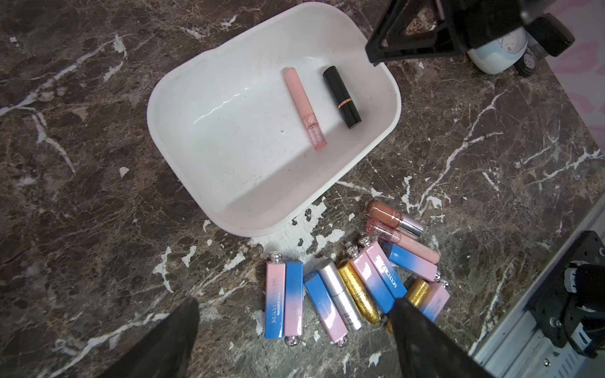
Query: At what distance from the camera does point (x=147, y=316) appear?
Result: 0.212 metres
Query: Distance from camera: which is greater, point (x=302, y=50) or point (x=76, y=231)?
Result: point (x=302, y=50)
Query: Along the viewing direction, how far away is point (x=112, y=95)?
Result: 0.236 metres
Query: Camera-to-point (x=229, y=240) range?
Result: 0.240 metres
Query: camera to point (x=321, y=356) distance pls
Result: 0.243 metres
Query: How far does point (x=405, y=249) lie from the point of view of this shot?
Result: 0.275 metres
